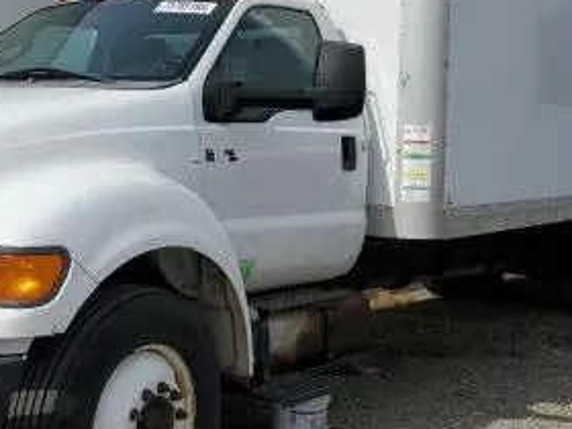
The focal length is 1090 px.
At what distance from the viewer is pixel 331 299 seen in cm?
521

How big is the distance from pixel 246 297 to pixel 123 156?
2.89 feet

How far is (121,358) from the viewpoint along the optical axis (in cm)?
376

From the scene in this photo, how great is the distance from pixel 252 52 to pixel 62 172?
1.37 meters

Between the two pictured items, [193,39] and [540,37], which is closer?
[193,39]

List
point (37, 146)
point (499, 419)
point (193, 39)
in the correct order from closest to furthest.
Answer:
1. point (37, 146)
2. point (193, 39)
3. point (499, 419)

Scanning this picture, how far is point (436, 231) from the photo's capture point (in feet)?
17.7

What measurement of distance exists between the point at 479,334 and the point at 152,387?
5.06 metres

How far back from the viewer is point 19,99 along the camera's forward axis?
417cm

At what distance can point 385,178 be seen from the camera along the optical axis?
539 cm

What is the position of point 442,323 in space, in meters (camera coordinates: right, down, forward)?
(1.25, 0.88, 9.02)

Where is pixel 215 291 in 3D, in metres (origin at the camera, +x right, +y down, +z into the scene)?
(-0.29, 0.31, 4.48)

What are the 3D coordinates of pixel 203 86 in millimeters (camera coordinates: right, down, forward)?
(-344, -530, 4499)

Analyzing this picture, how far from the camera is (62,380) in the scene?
354 cm

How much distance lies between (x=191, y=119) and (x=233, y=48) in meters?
0.52

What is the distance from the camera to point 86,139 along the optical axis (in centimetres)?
399

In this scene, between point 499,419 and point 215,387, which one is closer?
point 215,387

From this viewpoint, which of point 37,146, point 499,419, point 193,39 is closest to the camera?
point 37,146

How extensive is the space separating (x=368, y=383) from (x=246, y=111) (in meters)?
2.60

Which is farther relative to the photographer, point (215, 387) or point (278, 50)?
point (278, 50)

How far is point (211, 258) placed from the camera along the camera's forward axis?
4214 millimetres

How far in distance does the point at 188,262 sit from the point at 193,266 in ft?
0.10

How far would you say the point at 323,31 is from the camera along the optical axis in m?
5.34
